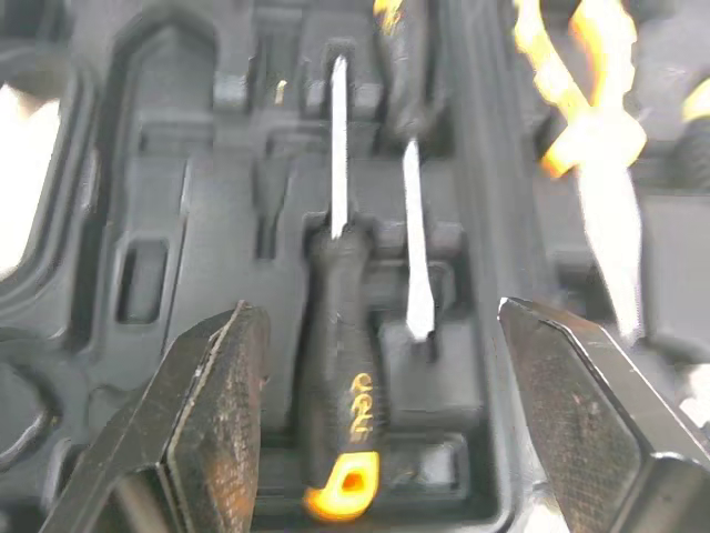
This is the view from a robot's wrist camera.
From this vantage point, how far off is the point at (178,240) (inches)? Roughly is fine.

About 6 in.

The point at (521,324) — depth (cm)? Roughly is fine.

That's 9 cm.

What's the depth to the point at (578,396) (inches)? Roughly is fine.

Depth: 3 in.

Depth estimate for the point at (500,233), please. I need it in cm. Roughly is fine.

The camera is 15 cm from the point at (500,233).

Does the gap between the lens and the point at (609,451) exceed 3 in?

No.

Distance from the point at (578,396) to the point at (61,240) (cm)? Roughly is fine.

Just about 15 cm.

